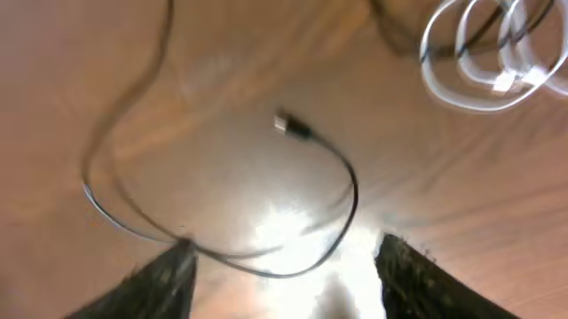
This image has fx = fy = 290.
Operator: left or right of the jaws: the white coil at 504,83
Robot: right
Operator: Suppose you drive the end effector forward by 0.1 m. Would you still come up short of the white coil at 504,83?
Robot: yep
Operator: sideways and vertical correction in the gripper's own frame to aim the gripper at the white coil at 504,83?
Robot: right by 0.216 m, up by 0.022 m
